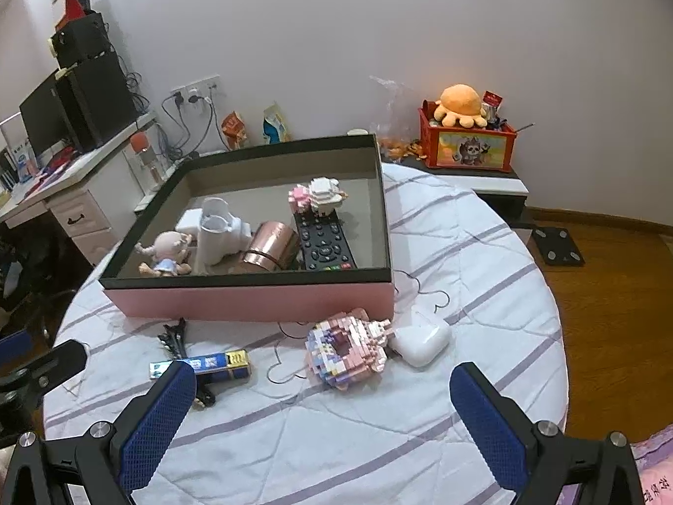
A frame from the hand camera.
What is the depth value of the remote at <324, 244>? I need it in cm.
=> The depth is 28.1 centimetres.
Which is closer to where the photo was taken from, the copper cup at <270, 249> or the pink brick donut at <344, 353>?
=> The pink brick donut sits closer.
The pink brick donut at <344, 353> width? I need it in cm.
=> Looks like 6.4 centimetres.
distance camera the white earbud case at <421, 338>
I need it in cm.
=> The depth is 20.6 centimetres.
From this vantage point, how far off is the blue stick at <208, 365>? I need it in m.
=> About 0.211 metres.
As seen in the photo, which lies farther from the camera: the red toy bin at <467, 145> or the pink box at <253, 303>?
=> the red toy bin
